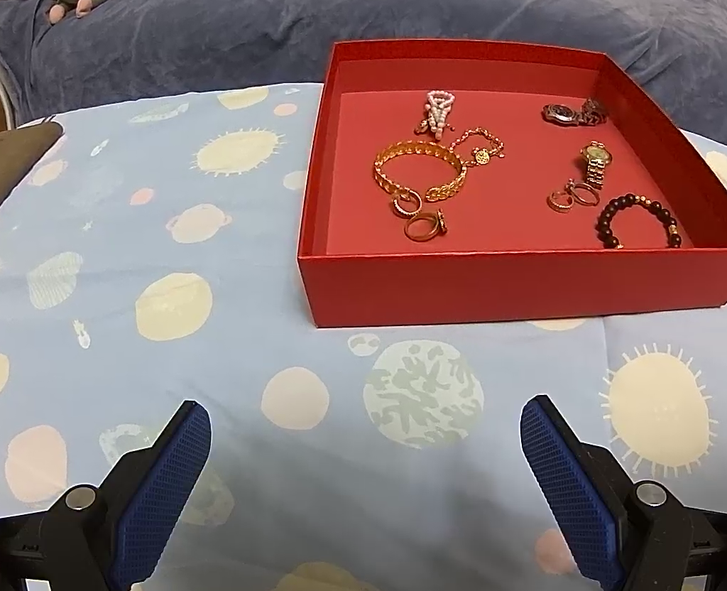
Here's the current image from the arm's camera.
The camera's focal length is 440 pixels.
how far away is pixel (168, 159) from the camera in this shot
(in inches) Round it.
It's about 12 inches away.
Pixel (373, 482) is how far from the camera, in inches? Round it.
6 inches or so.
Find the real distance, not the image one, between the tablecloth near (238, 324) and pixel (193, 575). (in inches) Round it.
Around 5 inches, point to point.
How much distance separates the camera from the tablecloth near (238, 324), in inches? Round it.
Close to 8 inches.
